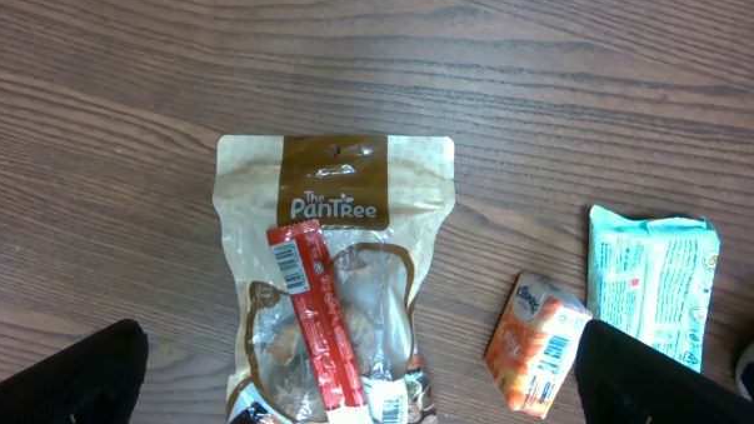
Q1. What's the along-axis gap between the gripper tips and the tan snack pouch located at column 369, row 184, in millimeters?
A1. I'd say 168 millimeters.

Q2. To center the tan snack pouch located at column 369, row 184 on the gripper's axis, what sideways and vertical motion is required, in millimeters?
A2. Shift 9 millimeters right and 34 millimeters down.

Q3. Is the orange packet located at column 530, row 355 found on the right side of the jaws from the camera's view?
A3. yep

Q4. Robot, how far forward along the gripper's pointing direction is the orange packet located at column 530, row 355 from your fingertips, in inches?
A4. About 4.2 inches along the axis.

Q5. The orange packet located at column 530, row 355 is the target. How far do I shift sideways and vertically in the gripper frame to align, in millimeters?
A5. Shift 106 millimeters right and 120 millimeters down.

